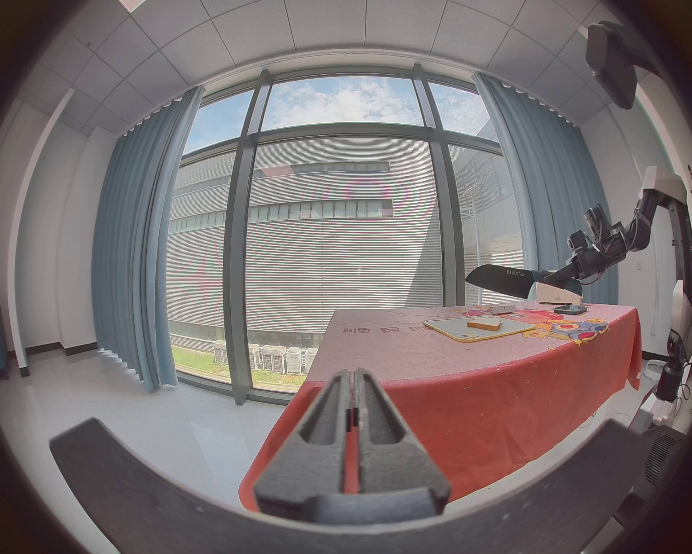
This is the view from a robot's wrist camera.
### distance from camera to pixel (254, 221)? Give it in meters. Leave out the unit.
1.23

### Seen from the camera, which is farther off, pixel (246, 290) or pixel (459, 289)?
pixel (246, 290)

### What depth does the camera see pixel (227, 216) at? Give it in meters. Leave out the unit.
1.06

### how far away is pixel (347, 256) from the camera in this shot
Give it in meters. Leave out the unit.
1.21

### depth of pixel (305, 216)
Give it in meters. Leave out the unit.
1.22

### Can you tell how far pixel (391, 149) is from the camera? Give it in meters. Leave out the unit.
1.20

